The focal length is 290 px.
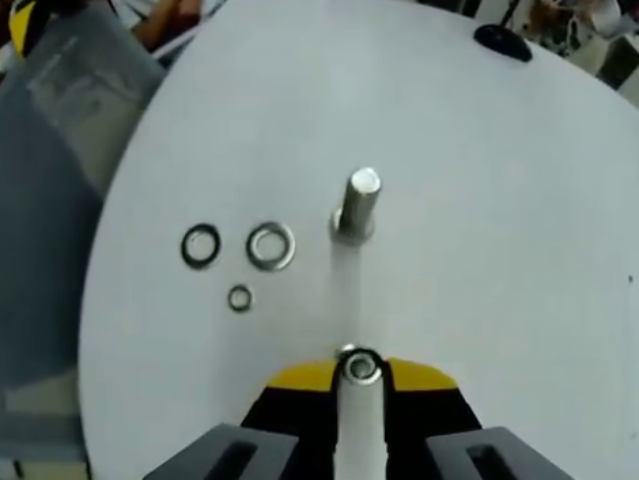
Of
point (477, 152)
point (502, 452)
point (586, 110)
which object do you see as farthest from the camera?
point (586, 110)

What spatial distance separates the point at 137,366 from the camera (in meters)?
0.174

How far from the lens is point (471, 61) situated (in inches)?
11.70

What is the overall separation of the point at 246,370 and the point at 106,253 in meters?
0.159

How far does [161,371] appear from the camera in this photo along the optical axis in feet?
0.570

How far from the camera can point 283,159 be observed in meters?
0.232

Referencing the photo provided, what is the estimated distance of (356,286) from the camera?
197 millimetres

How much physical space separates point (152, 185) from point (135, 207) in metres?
0.025

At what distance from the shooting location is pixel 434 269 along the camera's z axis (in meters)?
0.201

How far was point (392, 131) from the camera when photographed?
0.245 metres

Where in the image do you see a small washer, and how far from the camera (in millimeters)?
[359, 366], 124 millimeters

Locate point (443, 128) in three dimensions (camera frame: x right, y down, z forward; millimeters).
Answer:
(120, -110, 249)

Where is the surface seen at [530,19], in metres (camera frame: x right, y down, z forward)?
(1.360, -1.500, 1.094)

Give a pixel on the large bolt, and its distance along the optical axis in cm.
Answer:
[356,207], 16.4 cm

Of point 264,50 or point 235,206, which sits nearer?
point 235,206

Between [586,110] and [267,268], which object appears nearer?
[267,268]

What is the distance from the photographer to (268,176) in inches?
8.93

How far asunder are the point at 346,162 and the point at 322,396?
191mm

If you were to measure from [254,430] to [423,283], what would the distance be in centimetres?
16.7
